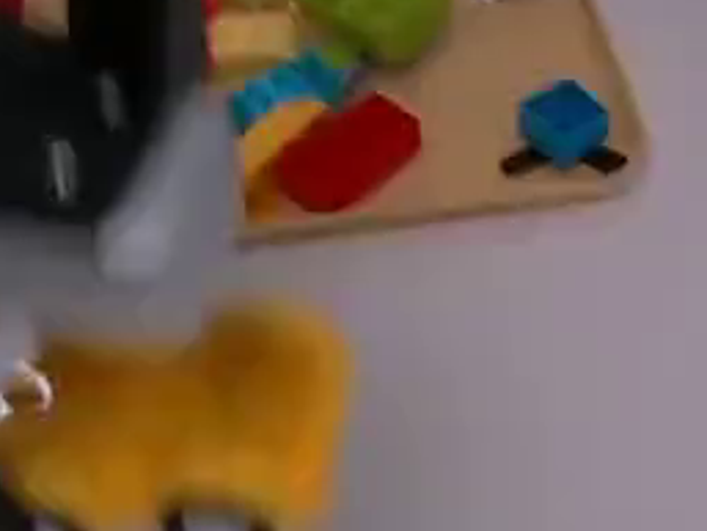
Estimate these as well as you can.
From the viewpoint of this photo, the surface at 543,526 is 0.41 m away.
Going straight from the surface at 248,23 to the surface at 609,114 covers 0.20 m.
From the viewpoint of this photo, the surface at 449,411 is 0.44 m away.
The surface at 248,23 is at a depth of 0.58 m.
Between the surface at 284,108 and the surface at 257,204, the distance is 0.05 m.
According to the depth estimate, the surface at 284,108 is 0.51 m from the camera.
